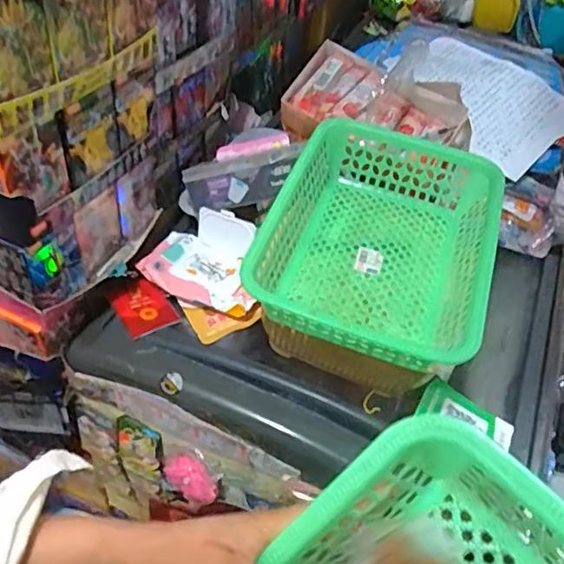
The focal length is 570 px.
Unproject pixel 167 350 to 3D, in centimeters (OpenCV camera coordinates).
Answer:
(-13.6, 8.1, 68.4)

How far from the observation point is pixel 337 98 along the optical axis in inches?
31.27

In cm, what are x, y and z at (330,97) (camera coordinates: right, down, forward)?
(6.7, -25.5, 79.4)

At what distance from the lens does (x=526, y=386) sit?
0.748 m

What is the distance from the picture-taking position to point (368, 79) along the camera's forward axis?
0.791 m

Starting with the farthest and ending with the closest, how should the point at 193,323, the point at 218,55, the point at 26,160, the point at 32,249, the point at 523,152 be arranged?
the point at 523,152 → the point at 218,55 → the point at 193,323 → the point at 32,249 → the point at 26,160

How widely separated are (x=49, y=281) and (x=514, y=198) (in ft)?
2.203

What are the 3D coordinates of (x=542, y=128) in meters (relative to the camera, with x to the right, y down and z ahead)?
(0.408, -0.240, 0.898)

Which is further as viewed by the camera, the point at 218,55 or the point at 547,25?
the point at 547,25

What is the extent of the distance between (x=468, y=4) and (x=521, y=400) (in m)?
1.000

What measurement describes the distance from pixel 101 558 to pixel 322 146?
0.510 metres

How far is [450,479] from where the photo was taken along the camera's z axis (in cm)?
34.3

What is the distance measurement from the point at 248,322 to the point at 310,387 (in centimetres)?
10.8

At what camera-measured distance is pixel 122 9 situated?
536 mm

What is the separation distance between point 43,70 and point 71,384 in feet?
1.243

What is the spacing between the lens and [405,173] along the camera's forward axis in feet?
2.339

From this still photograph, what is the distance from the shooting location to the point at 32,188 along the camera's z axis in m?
0.530

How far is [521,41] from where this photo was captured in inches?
52.65

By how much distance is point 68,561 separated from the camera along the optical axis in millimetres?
298

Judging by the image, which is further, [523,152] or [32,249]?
[523,152]

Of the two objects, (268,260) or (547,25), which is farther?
(547,25)

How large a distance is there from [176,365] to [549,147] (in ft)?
2.137

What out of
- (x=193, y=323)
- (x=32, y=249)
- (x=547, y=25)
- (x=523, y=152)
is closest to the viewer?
(x=32, y=249)
